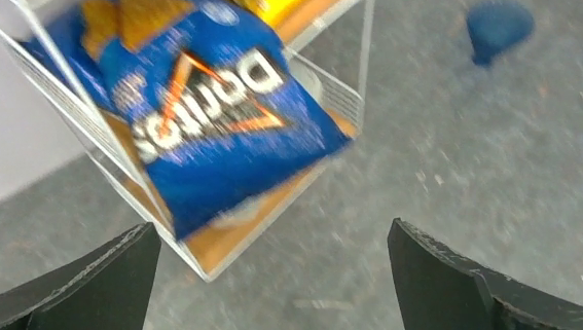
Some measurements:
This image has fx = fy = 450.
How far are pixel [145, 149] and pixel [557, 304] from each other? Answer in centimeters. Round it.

30

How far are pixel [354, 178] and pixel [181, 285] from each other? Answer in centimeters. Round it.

27

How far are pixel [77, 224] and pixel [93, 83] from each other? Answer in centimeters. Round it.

32

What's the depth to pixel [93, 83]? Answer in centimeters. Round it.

35

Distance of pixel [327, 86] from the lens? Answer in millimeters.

618

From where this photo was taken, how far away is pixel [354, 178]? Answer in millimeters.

614

